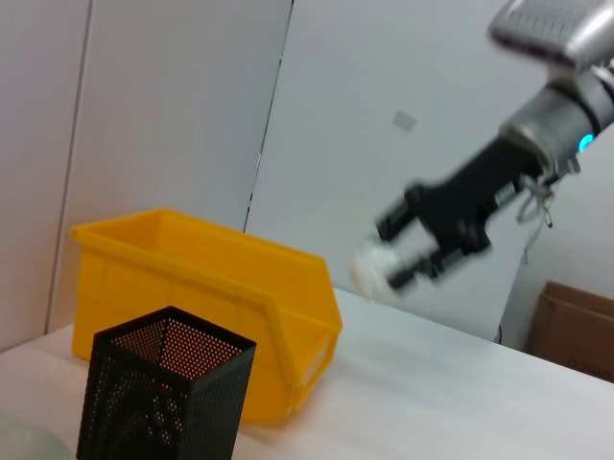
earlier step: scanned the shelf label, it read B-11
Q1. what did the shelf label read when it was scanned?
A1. the shelf label read B-11.

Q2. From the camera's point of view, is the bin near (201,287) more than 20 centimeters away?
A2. yes

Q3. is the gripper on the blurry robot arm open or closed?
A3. it looks partly open, with its fingers around a small white object.

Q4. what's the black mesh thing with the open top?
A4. a pen holder

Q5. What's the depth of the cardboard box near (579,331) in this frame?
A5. about 245.5 centimeters

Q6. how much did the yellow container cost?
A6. can't tell from the photo

